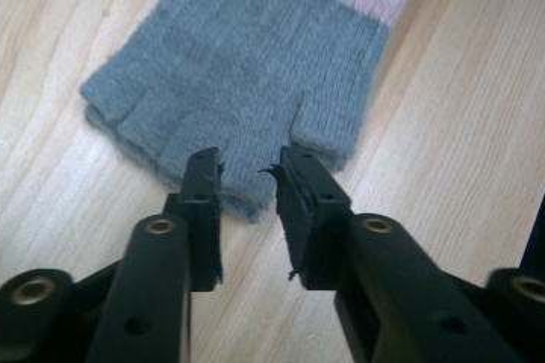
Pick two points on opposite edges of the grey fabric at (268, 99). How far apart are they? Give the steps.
Actual span: about 11.7 cm
Edge pixels: (131, 39), (357, 139)
Span in pixels = sqrt((357 - 131)^2 + (139 - 39)^2) = 247 px
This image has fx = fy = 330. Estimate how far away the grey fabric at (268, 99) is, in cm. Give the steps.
Distance from the camera = focal length * actual span / span in pixels = 330 * 11.7 / 247 = 15.6 cm
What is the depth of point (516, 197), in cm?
15.8
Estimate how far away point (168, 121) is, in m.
0.150
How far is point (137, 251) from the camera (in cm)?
6.8
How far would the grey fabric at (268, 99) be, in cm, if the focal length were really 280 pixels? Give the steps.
Distance from the camera = focal length * actual span / span in pixels = 280 * 11.7 / 247 = 13.3 cm
